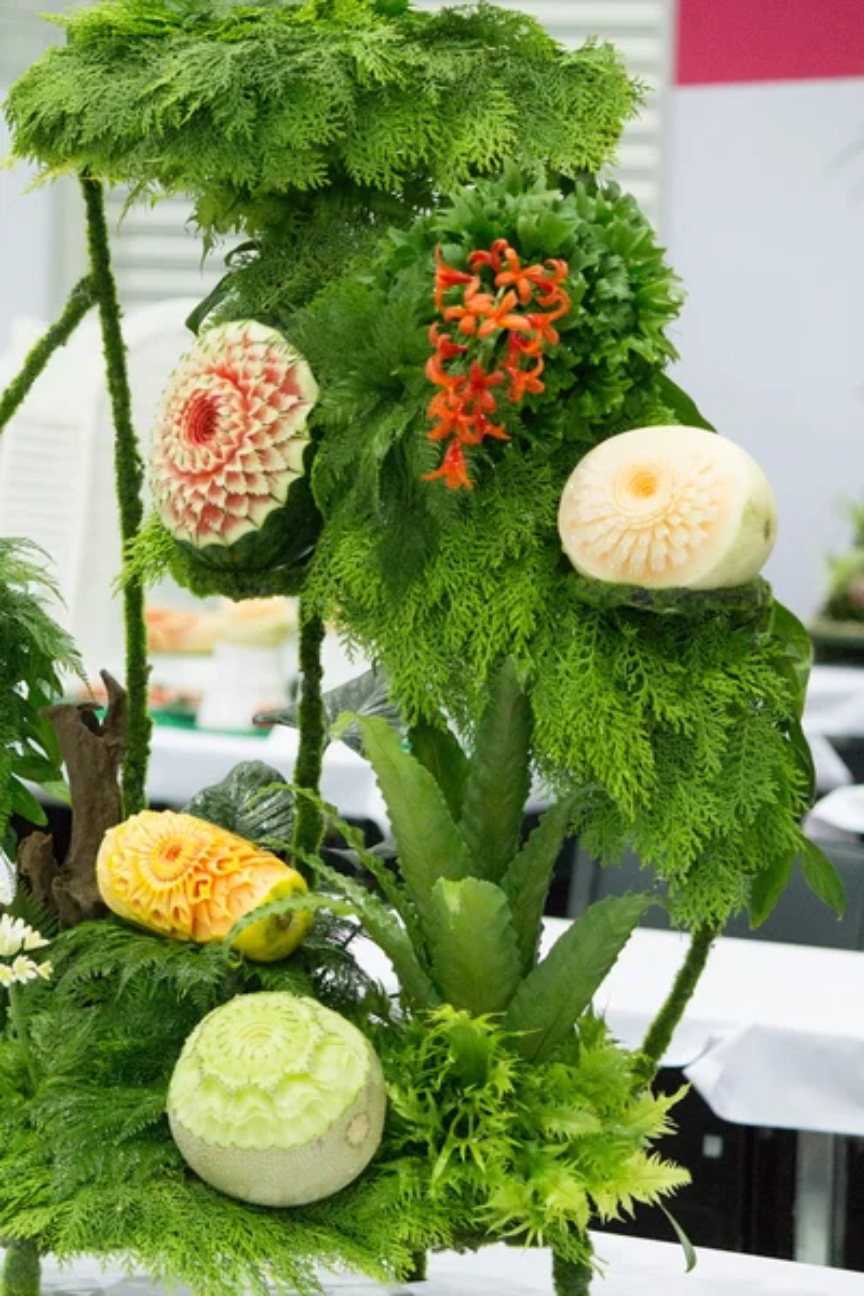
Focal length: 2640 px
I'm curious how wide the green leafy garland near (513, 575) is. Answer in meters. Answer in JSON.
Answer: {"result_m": 0.33}
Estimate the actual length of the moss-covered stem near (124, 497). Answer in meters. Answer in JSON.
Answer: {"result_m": 0.58}
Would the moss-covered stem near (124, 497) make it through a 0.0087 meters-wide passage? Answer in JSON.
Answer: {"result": false}
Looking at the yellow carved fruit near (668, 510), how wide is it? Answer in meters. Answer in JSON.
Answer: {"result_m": 0.17}
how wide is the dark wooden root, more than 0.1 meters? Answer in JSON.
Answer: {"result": false}
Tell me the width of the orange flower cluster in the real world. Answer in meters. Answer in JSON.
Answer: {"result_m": 0.09}
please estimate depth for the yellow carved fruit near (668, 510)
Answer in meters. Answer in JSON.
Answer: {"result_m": 2.06}
